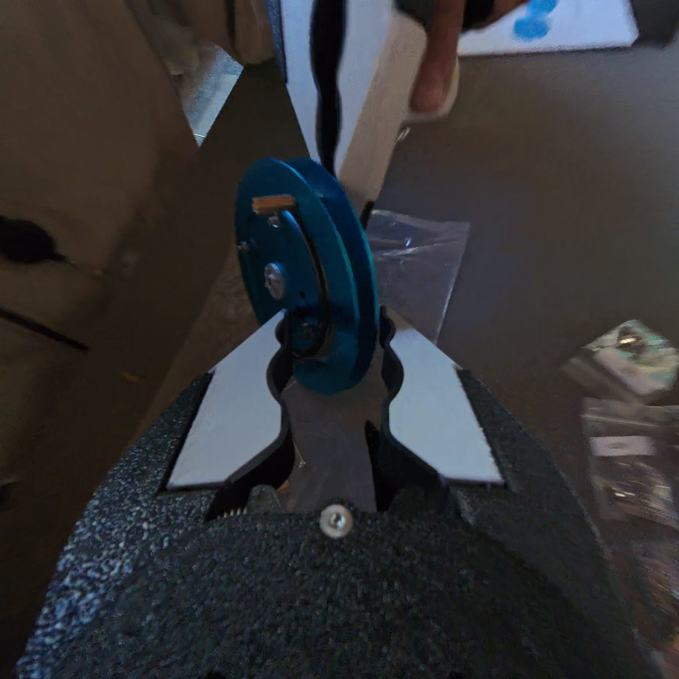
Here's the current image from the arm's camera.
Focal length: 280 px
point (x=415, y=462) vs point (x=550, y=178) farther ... Point (x=550, y=178)
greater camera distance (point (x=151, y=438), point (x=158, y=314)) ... Point (x=158, y=314)
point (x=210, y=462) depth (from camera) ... 2.6 in
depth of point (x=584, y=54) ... 10.2 in
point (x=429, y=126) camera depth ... 10.0 in
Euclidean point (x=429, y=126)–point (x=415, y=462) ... 11.7 in
